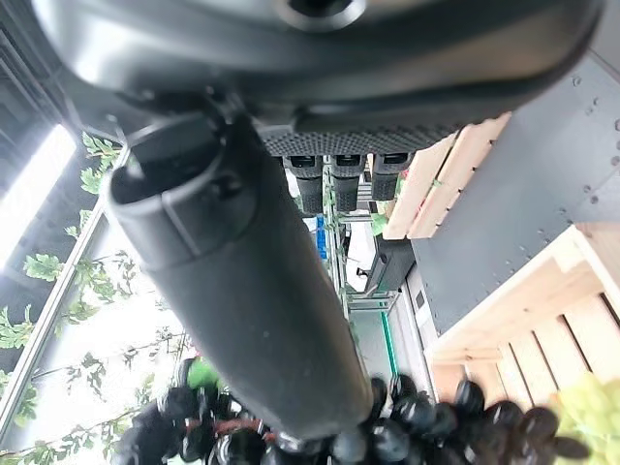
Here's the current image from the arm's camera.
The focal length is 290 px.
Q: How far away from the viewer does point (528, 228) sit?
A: The z-distance from the camera to point (528, 228) is 45.7cm.
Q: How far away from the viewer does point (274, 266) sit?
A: The z-distance from the camera to point (274, 266) is 6.6cm.
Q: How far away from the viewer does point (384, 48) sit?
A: The z-distance from the camera to point (384, 48) is 4.5cm.
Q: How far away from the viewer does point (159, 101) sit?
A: The z-distance from the camera to point (159, 101) is 4.8cm.
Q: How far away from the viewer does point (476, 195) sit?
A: The z-distance from the camera to point (476, 195) is 58.8cm.
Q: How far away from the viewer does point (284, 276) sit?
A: The z-distance from the camera to point (284, 276) is 6.9cm.
